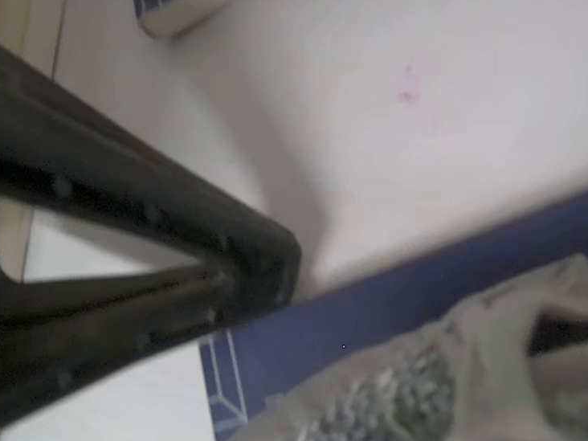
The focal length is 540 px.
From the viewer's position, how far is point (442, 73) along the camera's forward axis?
0.112 metres

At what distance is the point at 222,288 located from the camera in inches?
4.32

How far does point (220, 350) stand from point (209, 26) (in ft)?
0.262

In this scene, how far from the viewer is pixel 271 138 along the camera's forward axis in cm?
13.1

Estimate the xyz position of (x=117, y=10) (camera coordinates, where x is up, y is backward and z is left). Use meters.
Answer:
(0.057, -0.173, 0.053)

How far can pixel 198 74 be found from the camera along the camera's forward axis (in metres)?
0.149

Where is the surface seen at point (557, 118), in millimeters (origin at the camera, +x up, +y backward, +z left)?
(16, -99, -47)

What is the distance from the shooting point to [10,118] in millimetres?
86

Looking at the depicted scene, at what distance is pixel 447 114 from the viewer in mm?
110

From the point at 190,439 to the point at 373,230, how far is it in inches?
2.42

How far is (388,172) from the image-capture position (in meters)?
0.113

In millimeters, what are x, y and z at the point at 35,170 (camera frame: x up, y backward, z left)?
(7, -88, 41)

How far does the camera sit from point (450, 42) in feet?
0.371

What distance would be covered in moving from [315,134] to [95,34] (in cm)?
9.1

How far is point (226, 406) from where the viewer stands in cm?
11.9
